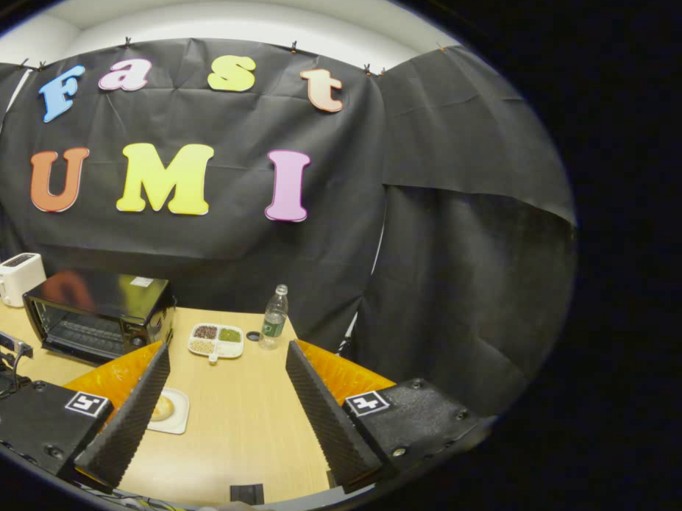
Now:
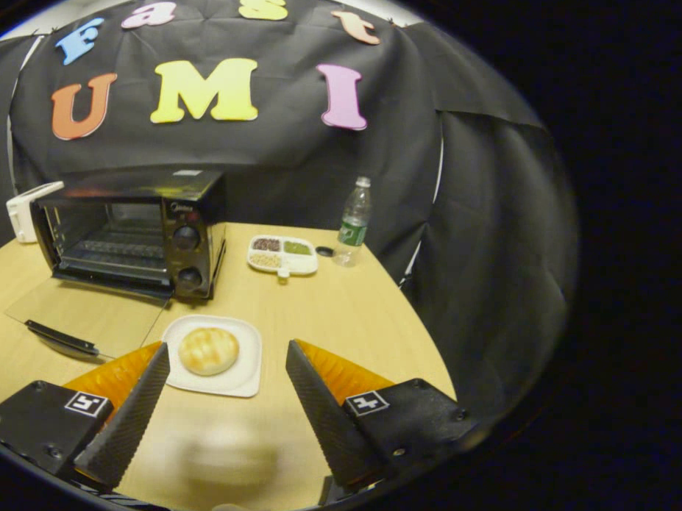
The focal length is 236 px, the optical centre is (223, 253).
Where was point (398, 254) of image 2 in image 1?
[335, 323]
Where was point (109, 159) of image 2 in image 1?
[81, 239]
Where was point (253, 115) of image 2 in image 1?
[204, 210]
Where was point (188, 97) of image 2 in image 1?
[150, 186]
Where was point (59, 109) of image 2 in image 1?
[37, 175]
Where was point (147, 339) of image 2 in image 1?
hidden
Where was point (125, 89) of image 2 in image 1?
[95, 168]
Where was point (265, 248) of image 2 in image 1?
[203, 335]
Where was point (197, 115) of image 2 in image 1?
[156, 206]
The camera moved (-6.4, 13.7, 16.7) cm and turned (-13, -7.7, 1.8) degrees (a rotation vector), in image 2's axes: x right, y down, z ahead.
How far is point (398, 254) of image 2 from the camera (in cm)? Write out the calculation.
Match in image 1: (335, 323)
Lens distortion: too large to triangulate
Depth by eye ≈ 79.9 cm
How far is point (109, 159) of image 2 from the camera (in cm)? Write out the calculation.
Match in image 1: (81, 239)
Lens distortion: too large to triangulate
Depth by eye ≈ 70.1 cm
